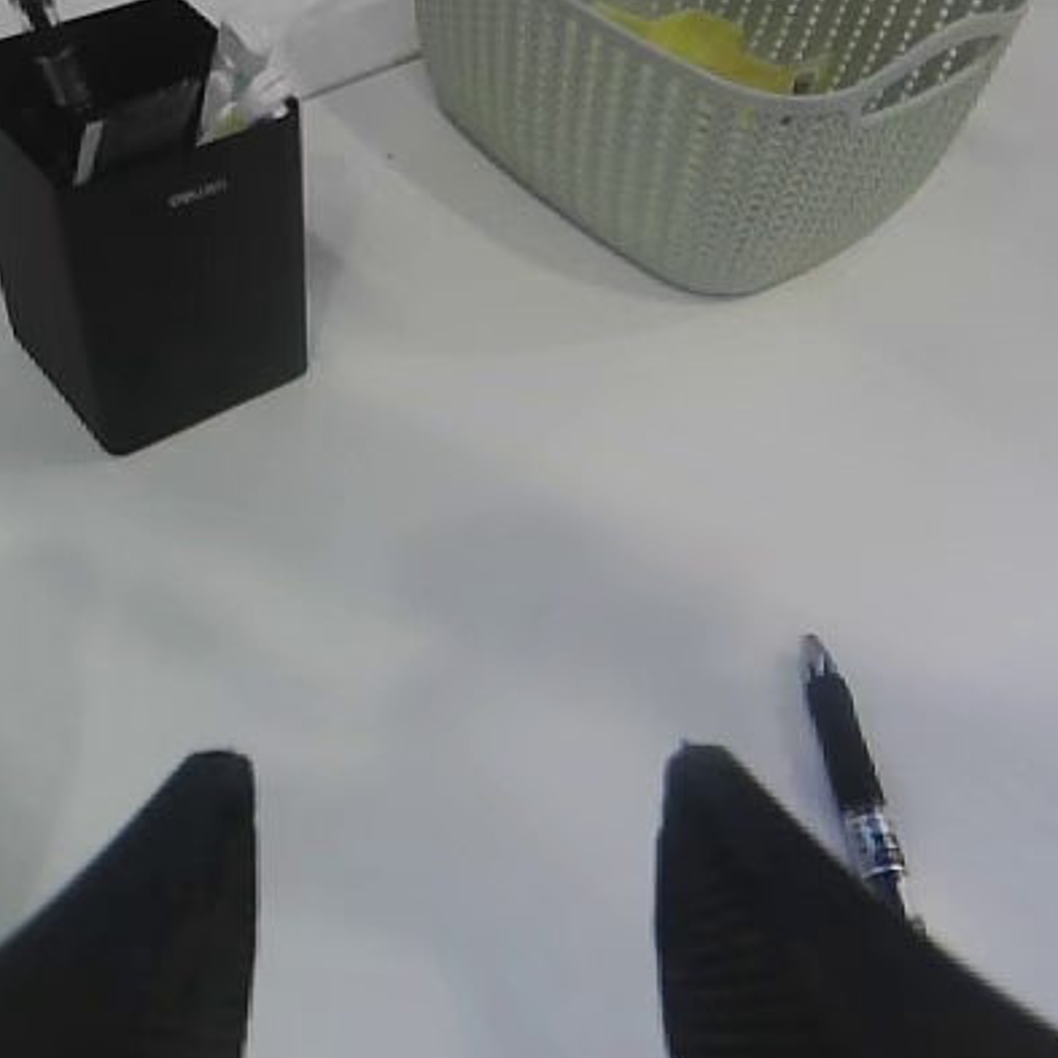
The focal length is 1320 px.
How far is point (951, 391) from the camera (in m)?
0.46
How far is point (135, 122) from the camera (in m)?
0.33
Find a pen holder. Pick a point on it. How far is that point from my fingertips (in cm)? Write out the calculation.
Where the fingertips would meet: at (457, 843), depth ≈ 12.0 cm
Pen holder: at (152, 275), depth ≈ 37.8 cm
Forward = object depth - fingertip depth = 37.8 - 12.0 = 25.8 cm
Right of the fingertips ≈ -8.2 cm
Down from the fingertips ≈ -9.4 cm
Distance = sqrt(forward^2 + right^2 + down^2) = sqrt(25.8^2 + (-8.2)^2 + (-9.4)^2) = 28.7 cm
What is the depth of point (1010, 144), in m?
0.56
